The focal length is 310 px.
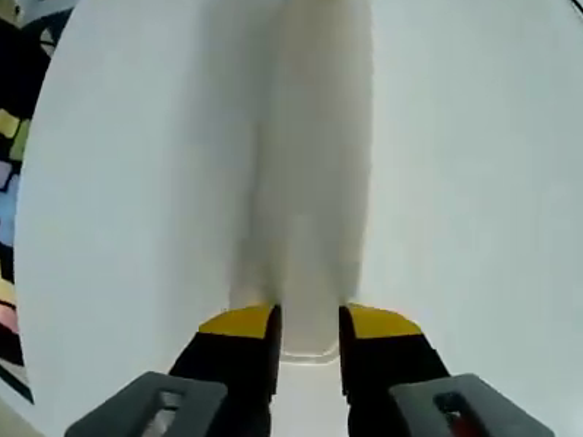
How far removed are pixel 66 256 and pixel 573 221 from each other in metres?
0.359

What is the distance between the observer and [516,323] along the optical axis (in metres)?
0.158

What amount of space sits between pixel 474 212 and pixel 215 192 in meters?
0.152

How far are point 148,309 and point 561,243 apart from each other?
279 mm

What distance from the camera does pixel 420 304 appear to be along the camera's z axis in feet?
0.522

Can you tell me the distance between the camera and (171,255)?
15.9cm

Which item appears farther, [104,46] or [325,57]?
[104,46]

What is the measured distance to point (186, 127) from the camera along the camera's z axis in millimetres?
167

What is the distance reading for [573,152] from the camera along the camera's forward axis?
0.566 ft

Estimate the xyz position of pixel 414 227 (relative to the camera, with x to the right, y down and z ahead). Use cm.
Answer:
(6.8, 0.6, 16.4)

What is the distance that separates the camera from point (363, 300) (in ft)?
0.523

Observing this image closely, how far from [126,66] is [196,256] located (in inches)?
5.34

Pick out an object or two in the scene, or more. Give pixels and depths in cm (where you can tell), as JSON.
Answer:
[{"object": "case", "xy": [313, 124]}, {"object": "table", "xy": [493, 198], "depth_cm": 16.6}]

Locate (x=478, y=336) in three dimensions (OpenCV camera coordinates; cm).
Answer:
(11.3, 7.9, 15.7)

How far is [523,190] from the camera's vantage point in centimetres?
16.7

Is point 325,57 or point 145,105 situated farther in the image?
point 145,105

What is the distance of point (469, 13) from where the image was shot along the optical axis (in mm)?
182
